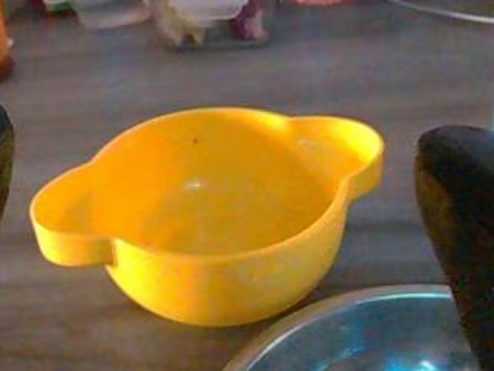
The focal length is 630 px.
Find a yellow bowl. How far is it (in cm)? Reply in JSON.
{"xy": [208, 211], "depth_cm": 28.1}
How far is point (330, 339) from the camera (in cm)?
20.5
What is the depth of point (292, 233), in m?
0.262
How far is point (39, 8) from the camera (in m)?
0.612
